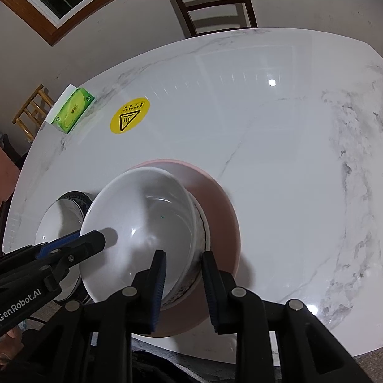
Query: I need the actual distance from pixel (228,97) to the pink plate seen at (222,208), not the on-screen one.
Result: Approximately 232 mm.
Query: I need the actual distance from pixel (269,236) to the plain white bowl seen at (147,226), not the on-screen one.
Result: Approximately 128 mm.
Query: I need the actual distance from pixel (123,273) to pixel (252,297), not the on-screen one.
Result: Approximately 126 mm.
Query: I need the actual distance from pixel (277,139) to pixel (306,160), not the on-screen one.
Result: Approximately 48 mm.
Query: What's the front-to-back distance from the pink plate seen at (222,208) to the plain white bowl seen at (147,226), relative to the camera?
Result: Approximately 35 mm.
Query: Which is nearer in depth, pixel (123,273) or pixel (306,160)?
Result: Pixel (123,273).
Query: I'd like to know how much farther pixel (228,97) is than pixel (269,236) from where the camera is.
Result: Approximately 96 mm.
